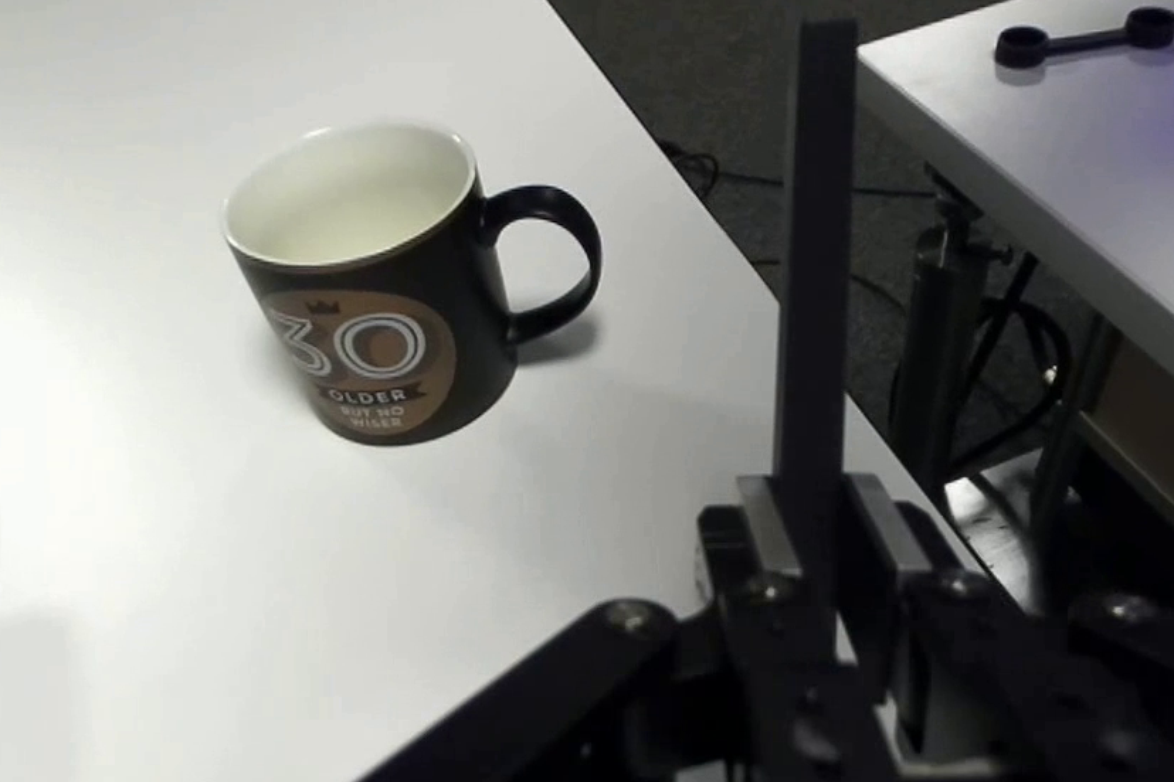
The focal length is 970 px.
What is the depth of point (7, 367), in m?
0.432
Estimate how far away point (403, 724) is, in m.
0.295
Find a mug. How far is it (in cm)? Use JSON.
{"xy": [362, 225], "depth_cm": 37.9}
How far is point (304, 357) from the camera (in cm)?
34.6
